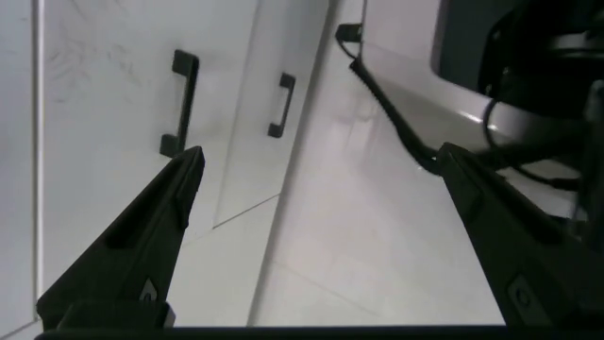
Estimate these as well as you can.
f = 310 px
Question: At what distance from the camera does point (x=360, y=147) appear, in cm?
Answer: about 64 cm

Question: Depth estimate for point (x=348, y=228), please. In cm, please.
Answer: about 68 cm

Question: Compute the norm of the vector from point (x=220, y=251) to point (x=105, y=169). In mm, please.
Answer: about 231 mm

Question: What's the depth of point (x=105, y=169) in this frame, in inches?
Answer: about 10 in

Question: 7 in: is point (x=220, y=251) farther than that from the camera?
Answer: yes

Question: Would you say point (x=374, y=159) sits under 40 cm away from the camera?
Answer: no

